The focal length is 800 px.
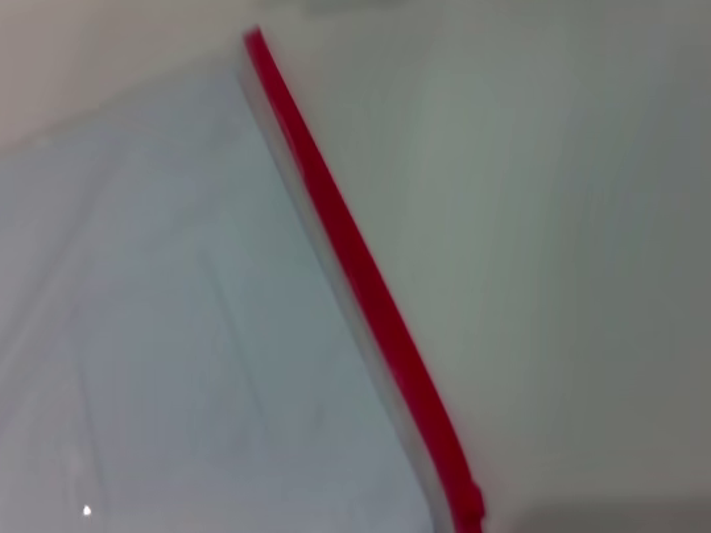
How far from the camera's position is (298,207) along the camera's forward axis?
30.4 centimetres

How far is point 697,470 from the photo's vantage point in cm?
22.0

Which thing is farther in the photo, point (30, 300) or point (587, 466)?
point (30, 300)

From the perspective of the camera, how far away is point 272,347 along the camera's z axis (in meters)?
0.277

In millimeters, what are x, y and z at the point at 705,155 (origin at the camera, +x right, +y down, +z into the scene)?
(113, -36, 263)

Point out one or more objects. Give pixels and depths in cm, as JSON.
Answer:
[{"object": "zipper", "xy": [366, 294], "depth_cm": 27.5}, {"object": "bag", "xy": [129, 337], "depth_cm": 29.7}]

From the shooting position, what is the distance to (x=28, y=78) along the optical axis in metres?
0.388

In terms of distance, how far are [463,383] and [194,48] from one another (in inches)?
8.07

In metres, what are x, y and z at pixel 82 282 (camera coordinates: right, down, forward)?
(-0.107, 0.006, 0.316)

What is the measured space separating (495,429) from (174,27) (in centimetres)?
24.3

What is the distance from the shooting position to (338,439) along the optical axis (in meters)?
0.255

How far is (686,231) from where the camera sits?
0.827 feet

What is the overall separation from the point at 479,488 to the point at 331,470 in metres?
0.046

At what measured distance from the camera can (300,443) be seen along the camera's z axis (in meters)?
0.258

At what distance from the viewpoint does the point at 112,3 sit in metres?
0.396

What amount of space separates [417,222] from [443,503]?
0.096 meters
